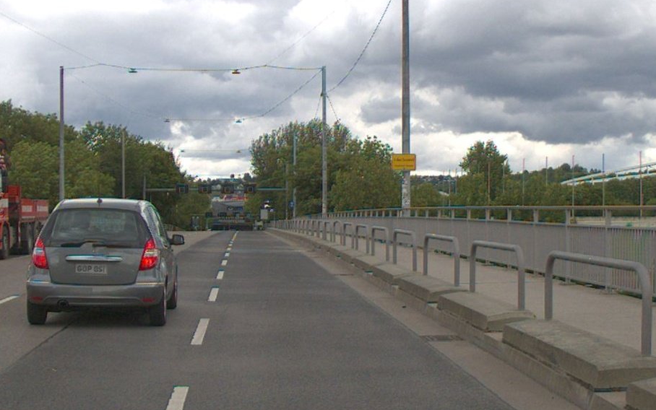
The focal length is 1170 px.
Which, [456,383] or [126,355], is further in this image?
[126,355]

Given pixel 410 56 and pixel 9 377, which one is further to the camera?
pixel 410 56

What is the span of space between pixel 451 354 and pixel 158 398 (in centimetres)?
430

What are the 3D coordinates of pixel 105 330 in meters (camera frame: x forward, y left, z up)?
(14.54, 2.79, -1.50)

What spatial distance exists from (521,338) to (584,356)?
6.48 feet

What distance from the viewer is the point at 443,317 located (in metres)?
15.9

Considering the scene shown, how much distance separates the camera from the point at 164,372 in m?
11.1

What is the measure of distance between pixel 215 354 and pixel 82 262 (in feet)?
7.72

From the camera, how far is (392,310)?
18385 mm

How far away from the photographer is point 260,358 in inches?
479

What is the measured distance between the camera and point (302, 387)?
33.6ft

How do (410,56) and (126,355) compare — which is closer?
(126,355)

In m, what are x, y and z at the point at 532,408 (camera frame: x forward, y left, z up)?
(9.26, -1.62, -1.54)

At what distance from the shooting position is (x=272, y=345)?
1332 cm

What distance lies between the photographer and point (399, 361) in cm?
1209

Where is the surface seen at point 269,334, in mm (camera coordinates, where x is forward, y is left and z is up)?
(14484, 737, -1542)

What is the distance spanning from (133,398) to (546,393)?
353 centimetres

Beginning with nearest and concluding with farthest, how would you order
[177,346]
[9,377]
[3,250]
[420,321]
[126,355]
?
1. [9,377]
2. [126,355]
3. [177,346]
4. [420,321]
5. [3,250]

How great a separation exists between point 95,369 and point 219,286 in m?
12.3

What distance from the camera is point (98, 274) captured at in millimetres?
13788

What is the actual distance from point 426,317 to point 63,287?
18.6 ft

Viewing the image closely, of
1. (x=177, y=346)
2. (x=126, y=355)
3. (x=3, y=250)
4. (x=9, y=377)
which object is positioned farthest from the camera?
(x=3, y=250)

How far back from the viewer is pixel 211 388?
10.0 m
